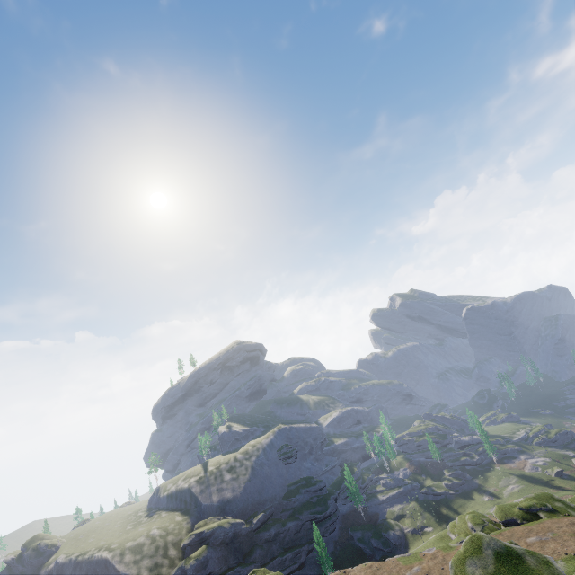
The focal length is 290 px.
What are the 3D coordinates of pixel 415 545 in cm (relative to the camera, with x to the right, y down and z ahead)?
(3312, 6682, 7438)

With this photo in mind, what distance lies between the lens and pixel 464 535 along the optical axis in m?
42.7

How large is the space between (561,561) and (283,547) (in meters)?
66.2

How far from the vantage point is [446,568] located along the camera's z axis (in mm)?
37406

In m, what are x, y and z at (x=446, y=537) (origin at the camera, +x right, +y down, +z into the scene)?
(32.48, 50.97, 58.56)

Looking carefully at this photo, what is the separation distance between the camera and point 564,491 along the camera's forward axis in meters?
70.6

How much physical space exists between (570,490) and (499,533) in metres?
53.2

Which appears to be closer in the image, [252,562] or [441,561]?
[441,561]

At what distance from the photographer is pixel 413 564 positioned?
39750 millimetres

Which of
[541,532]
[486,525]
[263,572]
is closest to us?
[541,532]

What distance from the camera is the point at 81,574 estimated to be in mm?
71750

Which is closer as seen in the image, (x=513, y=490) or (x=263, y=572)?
(x=263, y=572)

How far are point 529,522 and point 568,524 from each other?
14.5 ft

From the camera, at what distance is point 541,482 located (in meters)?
77.2

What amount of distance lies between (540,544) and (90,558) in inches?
3807

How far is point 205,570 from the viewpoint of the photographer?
65.6 meters

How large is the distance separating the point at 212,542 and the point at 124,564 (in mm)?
21059

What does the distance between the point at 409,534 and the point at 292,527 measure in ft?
104

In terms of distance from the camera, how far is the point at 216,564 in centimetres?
6769

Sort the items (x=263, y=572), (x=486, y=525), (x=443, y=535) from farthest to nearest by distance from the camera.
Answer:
(x=443, y=535) → (x=263, y=572) → (x=486, y=525)

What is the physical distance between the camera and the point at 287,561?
73.7 m

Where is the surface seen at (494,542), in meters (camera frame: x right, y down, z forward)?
(20.25, 24.90, 28.11)
